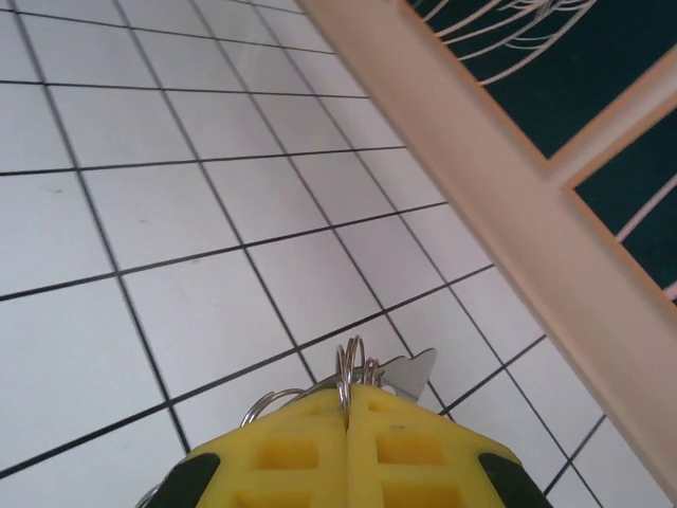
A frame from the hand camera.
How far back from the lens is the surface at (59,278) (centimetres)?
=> approximately 27.3cm
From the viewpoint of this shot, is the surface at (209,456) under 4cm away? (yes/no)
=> no
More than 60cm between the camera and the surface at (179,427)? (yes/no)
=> no
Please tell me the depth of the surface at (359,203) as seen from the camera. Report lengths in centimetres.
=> approximately 46.0cm
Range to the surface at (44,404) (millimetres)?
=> approximately 232mm
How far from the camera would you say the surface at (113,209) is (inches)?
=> approximately 12.6in
